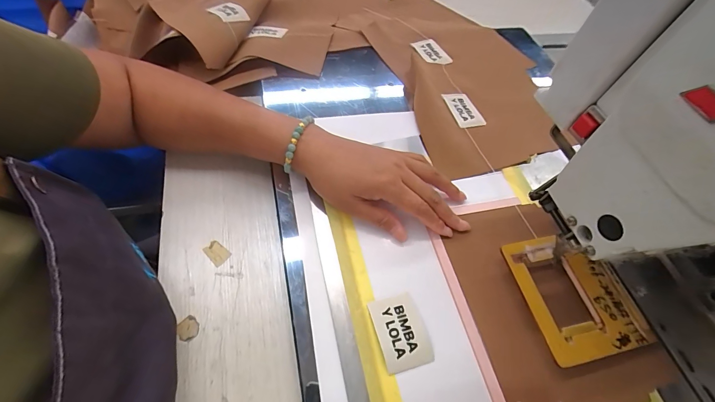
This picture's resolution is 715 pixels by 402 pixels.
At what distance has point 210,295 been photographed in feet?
0.954

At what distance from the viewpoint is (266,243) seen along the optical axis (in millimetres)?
322

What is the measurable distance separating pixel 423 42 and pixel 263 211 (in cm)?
34.9

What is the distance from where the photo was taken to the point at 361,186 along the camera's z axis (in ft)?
0.967

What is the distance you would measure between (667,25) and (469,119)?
0.775 feet

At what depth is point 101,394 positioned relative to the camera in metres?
0.173

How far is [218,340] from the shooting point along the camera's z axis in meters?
0.274

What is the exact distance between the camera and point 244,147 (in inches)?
12.74

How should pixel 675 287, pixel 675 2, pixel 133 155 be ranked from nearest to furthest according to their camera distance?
1. pixel 675 2
2. pixel 675 287
3. pixel 133 155

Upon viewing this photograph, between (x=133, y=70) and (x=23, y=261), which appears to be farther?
(x=133, y=70)

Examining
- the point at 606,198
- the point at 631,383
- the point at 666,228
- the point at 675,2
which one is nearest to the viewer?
the point at 675,2

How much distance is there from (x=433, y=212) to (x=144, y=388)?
0.259 meters

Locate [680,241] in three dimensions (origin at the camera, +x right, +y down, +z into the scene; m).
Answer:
(0.181, 0.023, 0.180)

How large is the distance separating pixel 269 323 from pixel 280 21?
1.464 ft

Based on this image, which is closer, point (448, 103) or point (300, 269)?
point (300, 269)

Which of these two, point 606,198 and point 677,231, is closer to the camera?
point 677,231

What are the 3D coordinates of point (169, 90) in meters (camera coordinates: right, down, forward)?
(-0.189, -0.111, 0.322)

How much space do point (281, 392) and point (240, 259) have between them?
123 mm

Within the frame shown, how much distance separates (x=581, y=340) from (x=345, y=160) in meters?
0.249

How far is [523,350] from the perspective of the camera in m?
0.273

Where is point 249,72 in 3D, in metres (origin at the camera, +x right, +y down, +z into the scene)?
(-0.142, -0.170, 0.421)

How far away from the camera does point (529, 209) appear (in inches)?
13.82

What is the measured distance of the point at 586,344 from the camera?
0.259 metres
